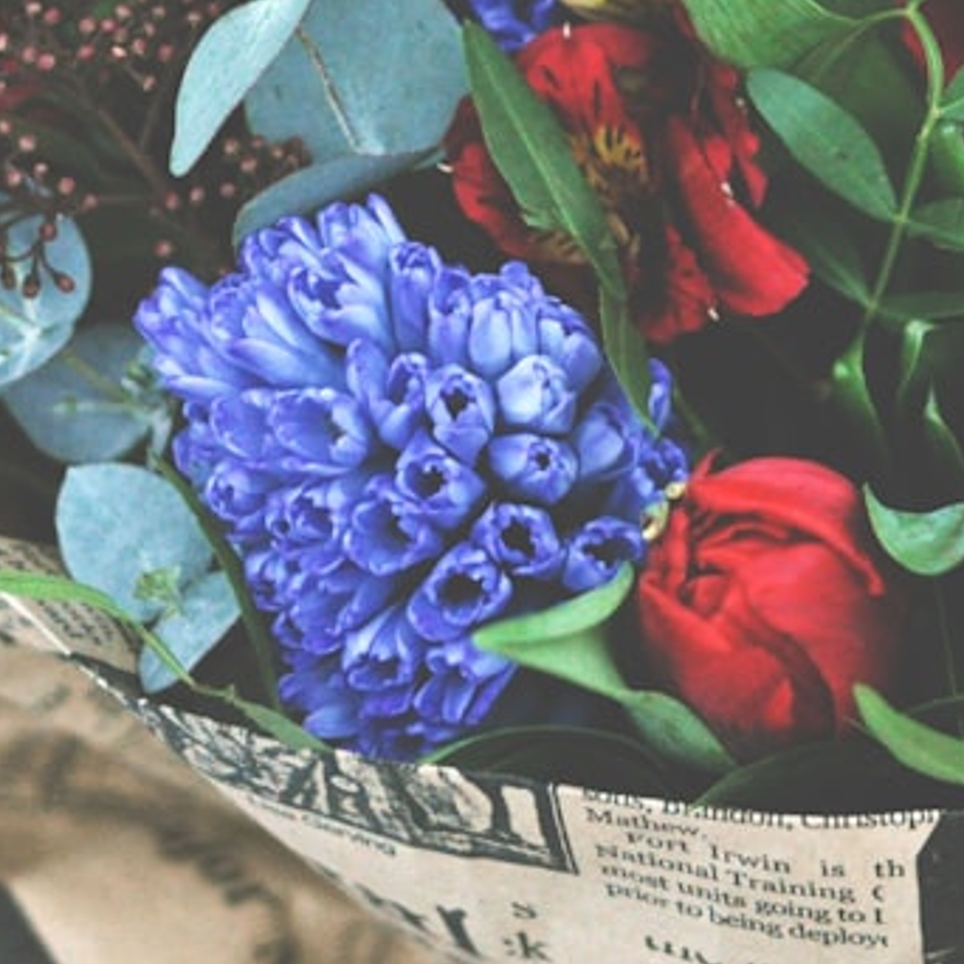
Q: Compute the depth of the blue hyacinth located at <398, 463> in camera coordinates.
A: 42.6 centimetres
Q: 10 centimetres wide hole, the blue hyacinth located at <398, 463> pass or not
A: Yes
